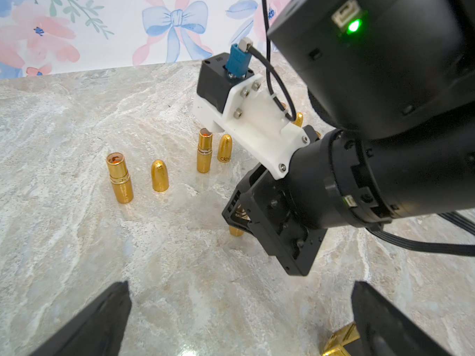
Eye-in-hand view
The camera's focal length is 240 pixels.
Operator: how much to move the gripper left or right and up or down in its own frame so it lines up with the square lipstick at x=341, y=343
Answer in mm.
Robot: right 77, down 114
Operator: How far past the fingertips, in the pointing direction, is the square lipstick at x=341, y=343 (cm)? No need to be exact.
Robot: 4
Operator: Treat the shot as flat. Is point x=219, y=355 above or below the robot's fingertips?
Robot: below
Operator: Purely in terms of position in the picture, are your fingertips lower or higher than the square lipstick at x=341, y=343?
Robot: higher
